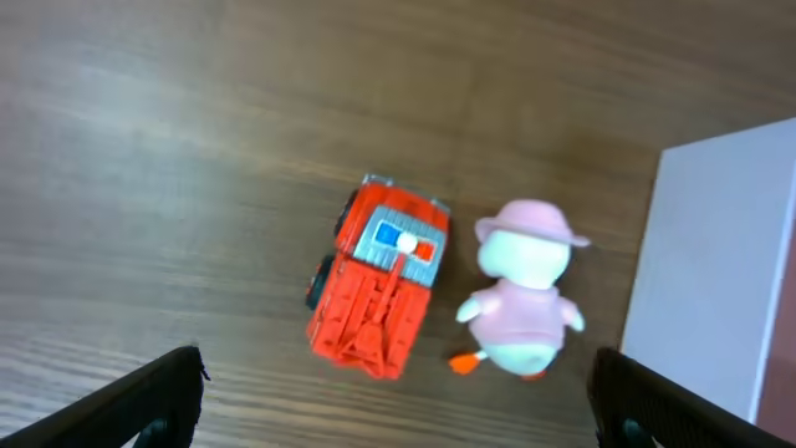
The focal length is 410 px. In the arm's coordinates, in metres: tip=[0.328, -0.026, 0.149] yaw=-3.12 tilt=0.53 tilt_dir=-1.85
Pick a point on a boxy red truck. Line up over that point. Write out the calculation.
Boxy red truck: pixel (379, 295)
Going straight down, the gripper lands at: (361, 307)
Offset right in the picture ~ 0.008 m
Offset up in the picture ~ 0.006 m
Picture right, in the arm's axes = (cos(yaw), sin(yaw)) = (cos(-3.12), sin(-3.12)) = (-1.000, -0.022)
Picture up, in the arm's axes = (-sin(yaw), cos(yaw)) = (0.022, -1.000)
Move = offset right * picture right + offset up * picture up = 0.008 * (-1.000, -0.022) + 0.006 * (0.022, -1.000) = (-0.008, -0.006) m
New position = tip + move = (0.328, -0.026) + (-0.008, -0.006) = (0.320, -0.032) m
Distance to move = sqrt((-0.008)**2 + (-0.006)**2) = 0.010 m
Lined up before moving (within 0.02 m)? 0.010 < 0.02, so yes
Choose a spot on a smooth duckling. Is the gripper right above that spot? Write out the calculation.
Smooth duckling: pixel (519, 299)
Going straight down, the gripper lands at: (361, 307)
Offset right in the picture ~ 0.092 m
Offset up in the picture ~ -0.001 m
Picture right, in the arm's axes = (cos(yaw), sin(yaw)) = (cos(-3.12), sin(-3.12)) = (-1.000, -0.022)
Picture up, in the arm's axes = (-sin(yaw), cos(yaw)) = (0.022, -1.000)
Move = offset right * picture right + offset up * picture up = 0.092 * (-1.000, -0.022) + (-0.001) * (0.022, -1.000) = (-0.092, -0.001) m
New position = tip + move = (0.328, -0.026) + (-0.092, -0.001) = (0.236, -0.027) m
Distance to move = sqrt((-0.092)**2 + (-0.001)**2) = 0.092 m
Lined up (within 0.02 m)? 0.092 >= 0.02, so no
